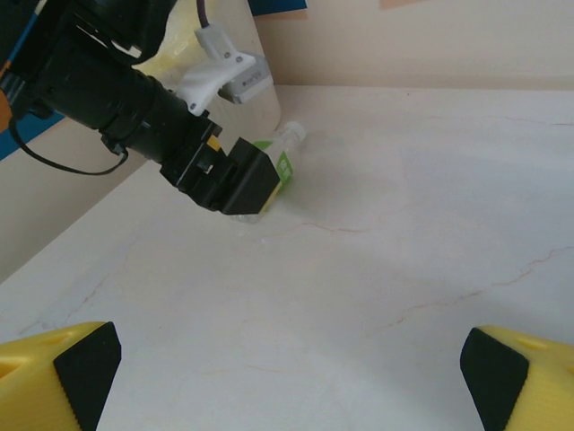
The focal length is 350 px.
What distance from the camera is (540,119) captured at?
393mm

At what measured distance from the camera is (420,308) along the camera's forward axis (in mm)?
291

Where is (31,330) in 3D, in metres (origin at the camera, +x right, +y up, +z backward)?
(-0.317, -0.144, -0.437)

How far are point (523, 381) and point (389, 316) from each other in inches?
9.13

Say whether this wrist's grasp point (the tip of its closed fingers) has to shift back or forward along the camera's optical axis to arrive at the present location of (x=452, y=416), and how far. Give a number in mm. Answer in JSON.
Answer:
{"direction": "forward", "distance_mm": 138}

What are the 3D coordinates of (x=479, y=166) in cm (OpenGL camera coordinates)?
(20.9, 5.3, -37.7)

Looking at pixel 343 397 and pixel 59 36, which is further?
pixel 343 397

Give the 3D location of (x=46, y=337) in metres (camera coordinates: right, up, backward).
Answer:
(-0.056, -0.028, -0.081)

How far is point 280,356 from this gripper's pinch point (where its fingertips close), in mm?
226

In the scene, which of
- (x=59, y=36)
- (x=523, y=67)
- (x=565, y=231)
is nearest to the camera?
(x=59, y=36)

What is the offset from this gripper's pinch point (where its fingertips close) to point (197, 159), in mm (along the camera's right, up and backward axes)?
(-69, 77, -179)

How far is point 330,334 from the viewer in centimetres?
30.2

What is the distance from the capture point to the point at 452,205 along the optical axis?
35.3 centimetres

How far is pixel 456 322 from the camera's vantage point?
0.273m

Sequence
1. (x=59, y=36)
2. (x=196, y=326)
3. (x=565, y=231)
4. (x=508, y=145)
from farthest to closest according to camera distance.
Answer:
1. (x=508, y=145)
2. (x=196, y=326)
3. (x=565, y=231)
4. (x=59, y=36)

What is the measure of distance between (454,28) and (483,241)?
29.9 centimetres

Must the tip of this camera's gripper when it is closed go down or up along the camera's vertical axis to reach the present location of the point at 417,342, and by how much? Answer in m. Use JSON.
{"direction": "down", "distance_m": 0.065}

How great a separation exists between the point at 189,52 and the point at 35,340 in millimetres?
397

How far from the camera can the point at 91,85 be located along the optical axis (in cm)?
22.9

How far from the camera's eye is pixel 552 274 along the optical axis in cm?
27.4

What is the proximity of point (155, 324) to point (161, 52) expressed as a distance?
304mm

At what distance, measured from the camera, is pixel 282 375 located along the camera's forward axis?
290 mm

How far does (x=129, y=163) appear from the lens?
700 mm

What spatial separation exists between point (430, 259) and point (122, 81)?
11.36 inches

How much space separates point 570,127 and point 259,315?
1.248 feet

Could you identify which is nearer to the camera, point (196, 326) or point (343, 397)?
point (343, 397)

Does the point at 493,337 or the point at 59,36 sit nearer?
the point at 493,337
